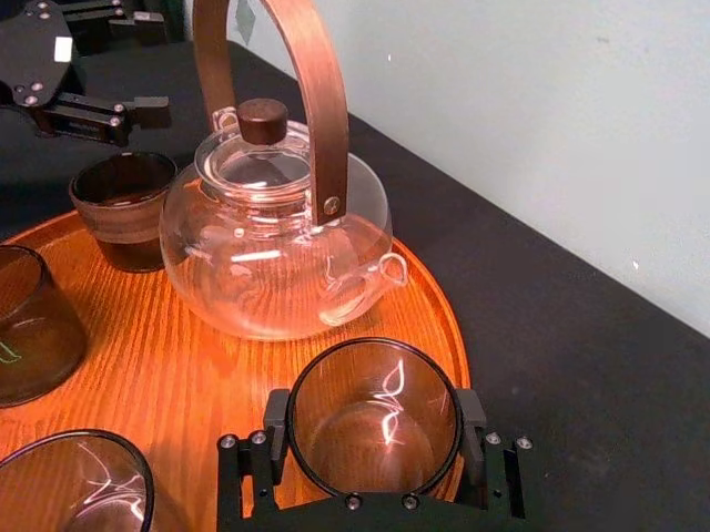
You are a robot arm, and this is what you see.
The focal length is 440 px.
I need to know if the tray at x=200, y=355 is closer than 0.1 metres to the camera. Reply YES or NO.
NO.
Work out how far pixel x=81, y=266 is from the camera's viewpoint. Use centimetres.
31.4 centimetres.
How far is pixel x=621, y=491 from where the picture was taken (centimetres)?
Somewhere near 21.2 centimetres.
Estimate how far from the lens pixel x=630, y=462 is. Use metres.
The depth is 0.223 metres.
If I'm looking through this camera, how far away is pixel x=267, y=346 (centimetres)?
The depth is 26.6 centimetres.
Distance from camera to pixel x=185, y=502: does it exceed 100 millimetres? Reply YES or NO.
YES.
